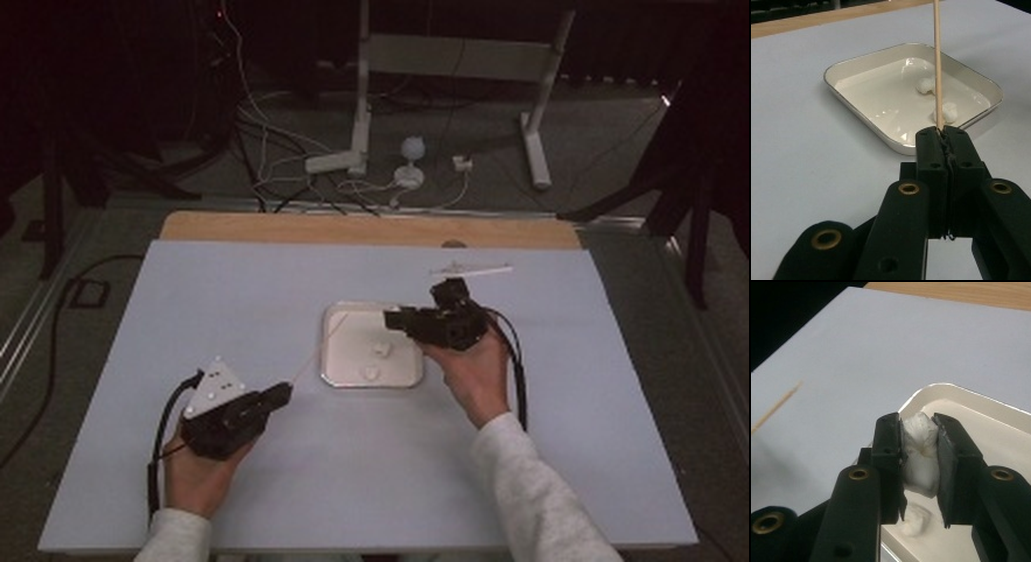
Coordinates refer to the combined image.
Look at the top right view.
Prompt: Need depth of the tray at [861, 99] from the camera. Answer in metres.
Response: Close to 0.269 meters.

Prompt: Checking: how far is point [756, 118] from my camera right now in metres?
Response: Somewhere near 0.246 meters.

Prompt: i need the depth for point [798, 22]
Answer in metres.
Response: 0.447 meters, roughly.

Prompt: Need depth of point [1016, 49] from the camera. Answer in metres.
Response: The camera is 0.377 meters from point [1016, 49].

Prompt: How far does the tray at [861, 99] sit from point [831, 25] in metres?
Response: That's roughly 0.199 meters.

Prompt: does the camera sit more than 0.5 meters from point [918, 55]
(yes/no)
Response: No.

Prompt: In this image, which is closer: point [831, 25] or point [990, 245]?
Response: I'd say point [990, 245].

Prompt: Is point [957, 199] more than 0.17 meters from where the picture was taken? (yes/no)
Response: No.

